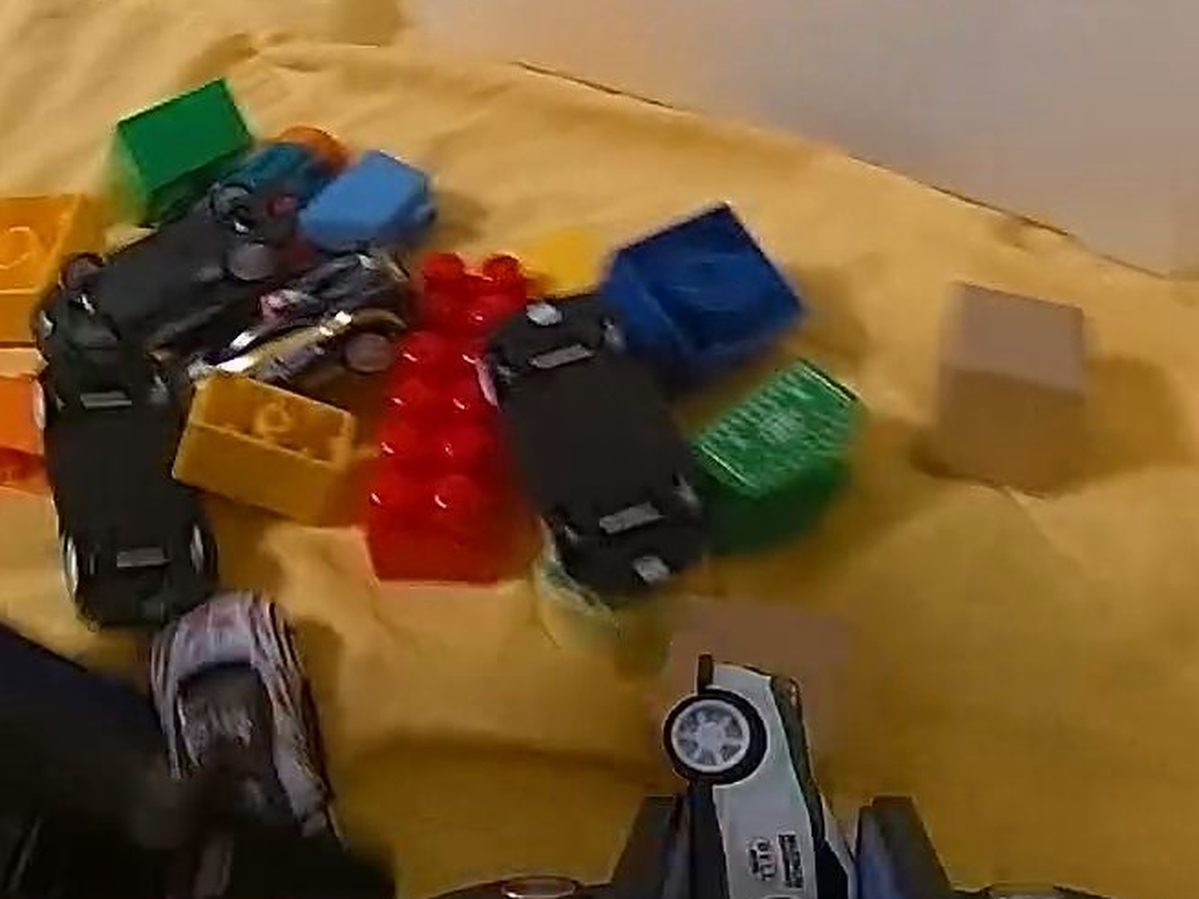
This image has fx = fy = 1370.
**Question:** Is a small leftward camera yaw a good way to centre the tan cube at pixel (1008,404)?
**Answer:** no

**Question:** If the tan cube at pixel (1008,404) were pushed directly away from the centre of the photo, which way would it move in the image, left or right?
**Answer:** right

